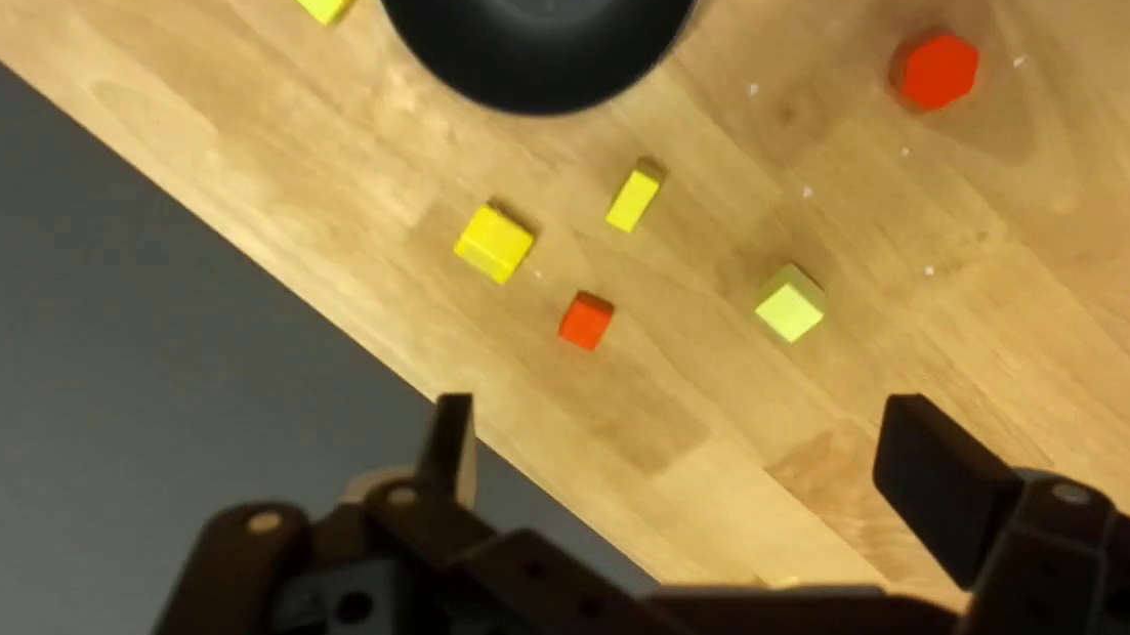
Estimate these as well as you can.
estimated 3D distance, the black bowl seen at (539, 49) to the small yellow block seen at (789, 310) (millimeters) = 221
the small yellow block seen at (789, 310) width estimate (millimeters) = 39
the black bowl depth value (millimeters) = 441
